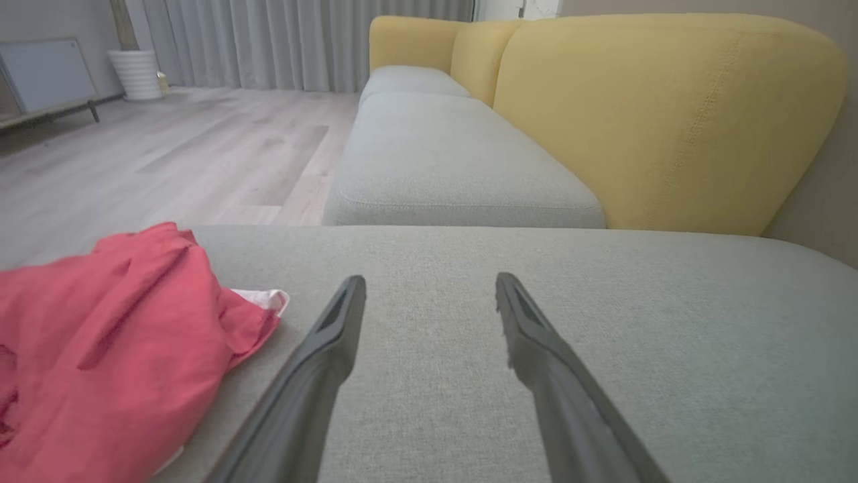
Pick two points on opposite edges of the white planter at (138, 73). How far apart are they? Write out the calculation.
Actual size ≈ 27.5 cm
Opposite edges: (119, 77), (157, 70)
Size in the image = √((157 − 119)² + (77 − 70)²) = 39 px
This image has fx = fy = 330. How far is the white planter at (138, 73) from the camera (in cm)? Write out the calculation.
Depth = focal length × actual size ÷ size in the image = 330 × 27.5 ÷ 39 = 232.7 cm
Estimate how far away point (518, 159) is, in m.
0.741
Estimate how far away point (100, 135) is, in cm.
178.6
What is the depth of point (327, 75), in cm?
325.4
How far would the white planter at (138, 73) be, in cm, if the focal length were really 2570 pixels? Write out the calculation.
Depth = focal length × actual size ÷ size in the image = 2570 × 27.5 ÷ 39 = 1812.2 cm
